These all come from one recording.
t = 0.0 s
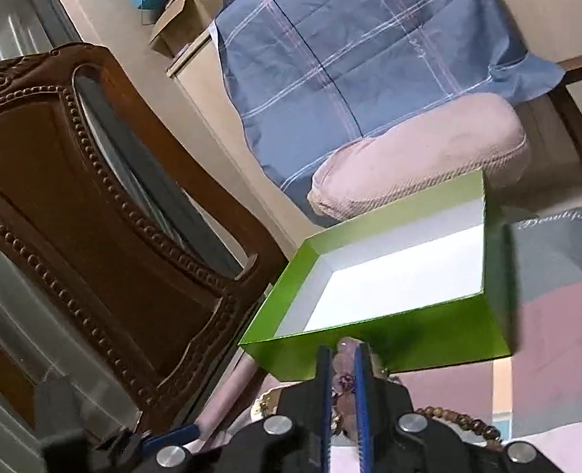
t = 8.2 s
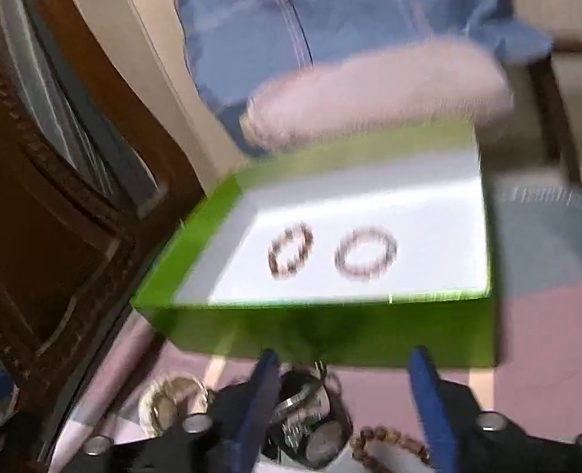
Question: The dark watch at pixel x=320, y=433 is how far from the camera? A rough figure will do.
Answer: ~169 millimetres

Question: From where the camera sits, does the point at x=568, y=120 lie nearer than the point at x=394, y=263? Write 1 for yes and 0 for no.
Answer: 0

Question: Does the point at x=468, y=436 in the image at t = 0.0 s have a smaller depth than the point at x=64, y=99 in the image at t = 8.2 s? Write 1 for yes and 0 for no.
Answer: 1

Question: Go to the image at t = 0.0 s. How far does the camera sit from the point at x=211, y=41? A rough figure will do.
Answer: ~1225 millimetres

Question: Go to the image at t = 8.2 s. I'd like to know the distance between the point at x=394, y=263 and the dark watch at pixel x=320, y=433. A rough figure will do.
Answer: ~153 millimetres

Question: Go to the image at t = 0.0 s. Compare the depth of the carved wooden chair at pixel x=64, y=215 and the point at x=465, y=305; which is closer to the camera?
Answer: the point at x=465, y=305

